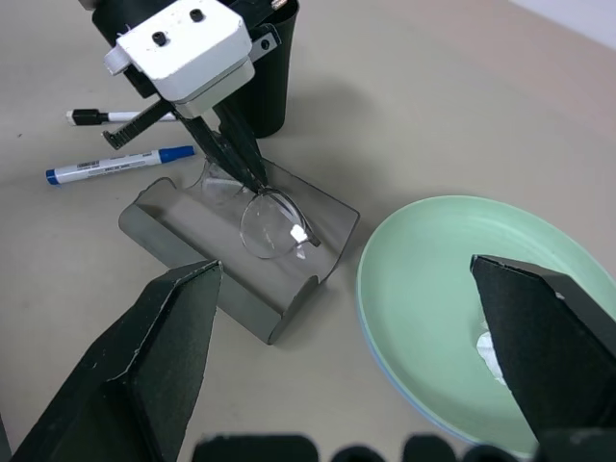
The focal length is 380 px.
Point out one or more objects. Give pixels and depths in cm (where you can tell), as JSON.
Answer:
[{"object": "black-capped marker", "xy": [109, 116], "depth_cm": 35.1}, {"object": "glasses", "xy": [272, 218]}, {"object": "cup", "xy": [272, 67]}]

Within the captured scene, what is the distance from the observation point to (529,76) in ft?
1.447

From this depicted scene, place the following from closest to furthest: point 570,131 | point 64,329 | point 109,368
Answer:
point 109,368 < point 64,329 < point 570,131

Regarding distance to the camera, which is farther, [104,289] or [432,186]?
[432,186]

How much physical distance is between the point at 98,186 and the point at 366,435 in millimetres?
278

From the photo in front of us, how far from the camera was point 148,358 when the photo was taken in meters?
0.064

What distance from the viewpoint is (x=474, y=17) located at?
1.663 feet

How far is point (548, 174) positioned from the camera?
0.358 m

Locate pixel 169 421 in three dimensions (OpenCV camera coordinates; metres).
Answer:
(-0.025, 0.036, 0.070)

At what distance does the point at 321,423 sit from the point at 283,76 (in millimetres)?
265

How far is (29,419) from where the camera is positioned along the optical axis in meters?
0.216

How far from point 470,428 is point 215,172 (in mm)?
252

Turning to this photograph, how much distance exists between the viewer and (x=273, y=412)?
22.8cm

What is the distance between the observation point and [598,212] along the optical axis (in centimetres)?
33.7

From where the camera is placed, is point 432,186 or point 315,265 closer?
point 315,265

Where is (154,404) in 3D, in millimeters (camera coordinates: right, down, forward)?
(-26, 30, 65)

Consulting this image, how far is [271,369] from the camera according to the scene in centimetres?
24.2

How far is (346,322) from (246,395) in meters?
0.081
